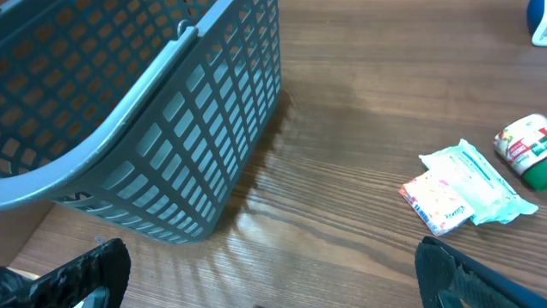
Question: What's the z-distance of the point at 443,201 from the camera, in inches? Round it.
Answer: 14 in.

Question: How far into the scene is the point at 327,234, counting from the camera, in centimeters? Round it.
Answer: 39 cm.

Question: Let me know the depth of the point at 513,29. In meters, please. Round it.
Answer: 0.55 m.

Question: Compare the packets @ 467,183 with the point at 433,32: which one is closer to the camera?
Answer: The packets @ 467,183.

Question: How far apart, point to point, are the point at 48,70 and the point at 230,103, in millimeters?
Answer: 266 mm.

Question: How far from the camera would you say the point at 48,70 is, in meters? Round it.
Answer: 0.38 m.

